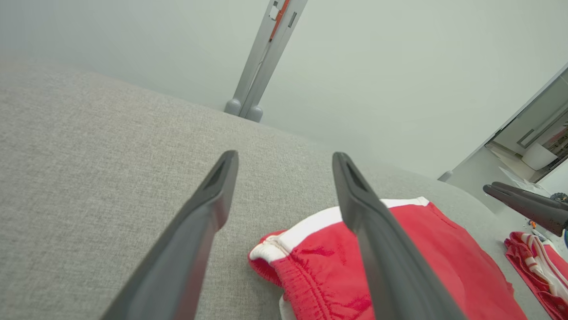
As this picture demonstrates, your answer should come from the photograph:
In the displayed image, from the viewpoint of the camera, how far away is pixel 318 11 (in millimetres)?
532

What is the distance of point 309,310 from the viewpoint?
14.3 cm

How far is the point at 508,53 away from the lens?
71.0cm

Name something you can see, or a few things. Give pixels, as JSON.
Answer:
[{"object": "garment", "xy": [447, 262]}]

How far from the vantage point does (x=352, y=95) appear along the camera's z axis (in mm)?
703

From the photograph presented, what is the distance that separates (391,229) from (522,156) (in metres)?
5.477

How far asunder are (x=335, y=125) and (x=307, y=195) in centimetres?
54.1

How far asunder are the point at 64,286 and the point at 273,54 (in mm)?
571

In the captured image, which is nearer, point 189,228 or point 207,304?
point 189,228

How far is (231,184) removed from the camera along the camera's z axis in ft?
0.306

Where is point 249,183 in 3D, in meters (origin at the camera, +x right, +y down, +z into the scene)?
(-0.034, 0.023, 0.239)

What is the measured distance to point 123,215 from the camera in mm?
162

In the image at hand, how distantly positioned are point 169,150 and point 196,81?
42.5 centimetres

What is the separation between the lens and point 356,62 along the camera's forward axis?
634 millimetres

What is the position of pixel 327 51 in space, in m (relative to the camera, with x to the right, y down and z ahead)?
(0.111, -0.278, 0.598)

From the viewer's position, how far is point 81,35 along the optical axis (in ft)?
1.529

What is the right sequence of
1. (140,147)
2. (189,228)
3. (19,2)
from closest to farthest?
(189,228)
(140,147)
(19,2)

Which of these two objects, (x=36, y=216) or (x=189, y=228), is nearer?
(x=189, y=228)
